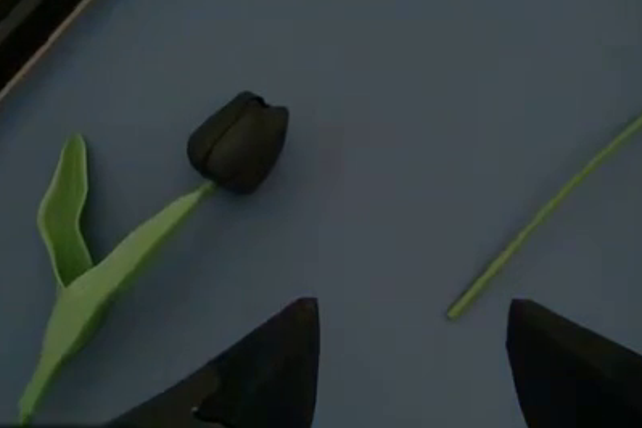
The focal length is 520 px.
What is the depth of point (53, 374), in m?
0.204
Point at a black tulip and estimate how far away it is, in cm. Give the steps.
Pixel: (238, 142)
Endpoints: (215, 184), (259, 96)
Apparent span = √((259 − 215)² + (184 − 96)²) = 98 px
Real span ≈ 4.3 cm
Depth = focal length × real span ÷ apparent span = 520 × 4.3 ÷ 98 = 22.8 cm
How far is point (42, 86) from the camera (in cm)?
23.9
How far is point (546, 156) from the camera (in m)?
0.282
